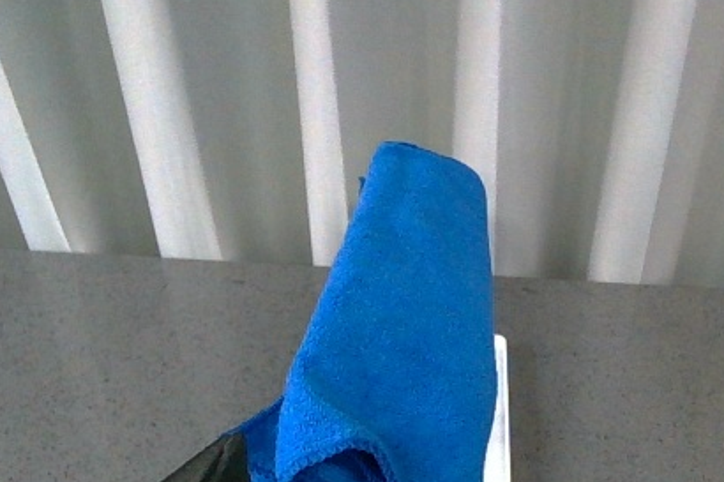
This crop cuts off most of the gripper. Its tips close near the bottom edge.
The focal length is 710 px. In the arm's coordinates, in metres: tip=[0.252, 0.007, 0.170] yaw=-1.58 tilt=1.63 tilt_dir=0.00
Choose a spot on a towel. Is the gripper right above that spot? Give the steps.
Towel: at (396, 359)
Going straight down, the gripper lands: below the picture
Offset right in the picture ≈ -0.039 m
Offset up in the picture ≈ 0.208 m
Picture right, in the arm's axes = (cos(yaw), sin(yaw)) = (cos(-1.58), sin(-1.58)) = (-0.009, -1.000)
Picture up, in the arm's axes = (-sin(yaw), cos(yaw)) = (1.000, -0.009)
Move = offset right * picture right + offset up * picture up = -0.039 * (-0.009, -1.000) + 0.208 * (1.000, -0.009) = (0.208, 0.037) m
Target = tip + move = (0.252, 0.007) + (0.208, 0.037) = (0.460, 0.044) m
Length of the move = sqrt(0.208^2 + 0.037^2) = 0.211 m
Lined up (within 0.02 m)? 0.211 >= 0.02, so no
